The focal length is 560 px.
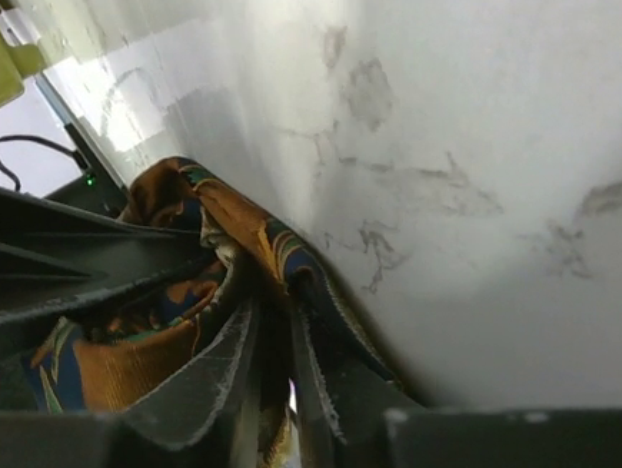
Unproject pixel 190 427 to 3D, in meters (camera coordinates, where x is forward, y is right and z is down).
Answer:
(0.072, -0.016, 0.025)

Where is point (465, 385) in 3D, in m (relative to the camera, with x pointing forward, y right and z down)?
(0.092, 0.025, 0.025)

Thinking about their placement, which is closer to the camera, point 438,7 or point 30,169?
point 438,7

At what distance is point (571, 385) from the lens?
0.217 feet

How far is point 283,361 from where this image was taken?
0.464 ft

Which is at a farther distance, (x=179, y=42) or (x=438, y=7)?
(x=179, y=42)

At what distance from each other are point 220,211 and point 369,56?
0.305 feet

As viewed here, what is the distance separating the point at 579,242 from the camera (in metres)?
0.052

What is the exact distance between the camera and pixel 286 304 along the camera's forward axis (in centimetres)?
12.9

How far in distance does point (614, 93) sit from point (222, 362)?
3.18 inches

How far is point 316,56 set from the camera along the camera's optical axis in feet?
0.238

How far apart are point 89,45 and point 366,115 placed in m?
0.188

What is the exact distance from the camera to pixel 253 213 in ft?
0.448

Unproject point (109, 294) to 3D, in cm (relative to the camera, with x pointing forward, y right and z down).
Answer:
(15.4, -5.7, 1.7)

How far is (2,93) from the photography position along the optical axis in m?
0.455

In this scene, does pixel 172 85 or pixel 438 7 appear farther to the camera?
pixel 172 85

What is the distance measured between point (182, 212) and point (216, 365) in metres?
0.091

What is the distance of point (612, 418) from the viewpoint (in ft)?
0.114

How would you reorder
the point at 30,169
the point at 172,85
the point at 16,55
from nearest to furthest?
the point at 172,85 < the point at 16,55 < the point at 30,169

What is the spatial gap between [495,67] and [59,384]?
0.132 metres

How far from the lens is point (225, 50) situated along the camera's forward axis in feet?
0.323

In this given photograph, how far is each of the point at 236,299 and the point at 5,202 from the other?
0.096 metres

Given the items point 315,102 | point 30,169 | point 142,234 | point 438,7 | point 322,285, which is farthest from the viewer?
point 30,169
